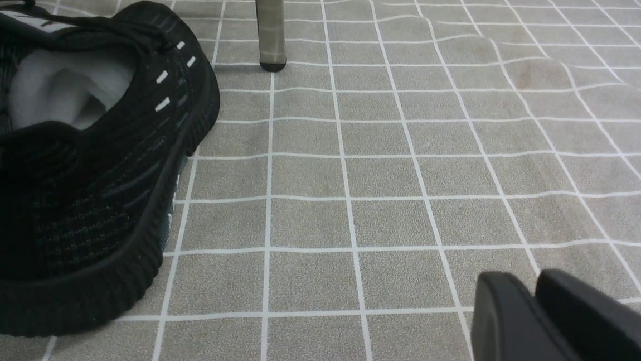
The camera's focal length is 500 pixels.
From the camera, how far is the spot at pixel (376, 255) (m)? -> Roughly 0.274 m.
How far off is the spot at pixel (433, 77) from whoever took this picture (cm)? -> Depth: 41.7 cm.
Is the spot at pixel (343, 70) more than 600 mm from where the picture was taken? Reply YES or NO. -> NO
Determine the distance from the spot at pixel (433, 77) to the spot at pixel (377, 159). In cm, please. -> Close to 12.1 cm.
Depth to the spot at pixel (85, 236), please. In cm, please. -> Its depth is about 21.4 cm.
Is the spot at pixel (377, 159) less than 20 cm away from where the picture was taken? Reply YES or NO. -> NO
